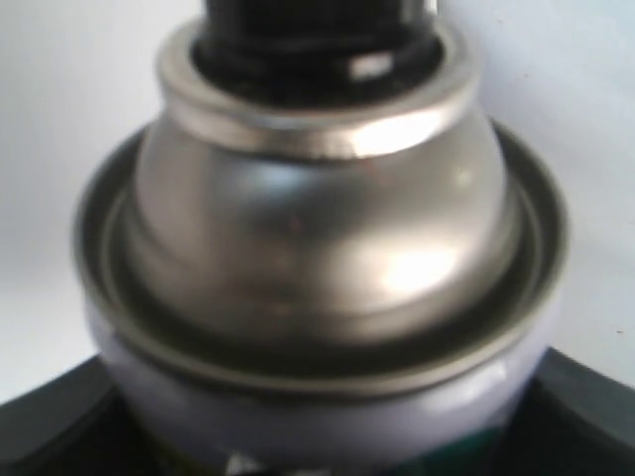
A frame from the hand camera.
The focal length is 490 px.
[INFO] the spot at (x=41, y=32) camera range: 7 inches
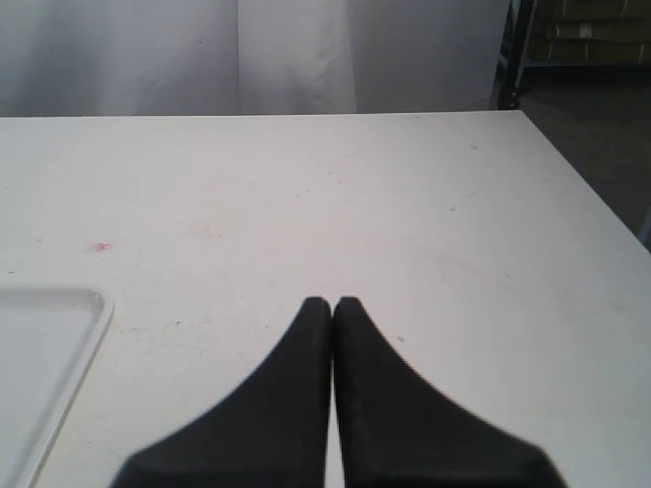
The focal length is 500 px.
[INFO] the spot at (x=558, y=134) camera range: 80 inches
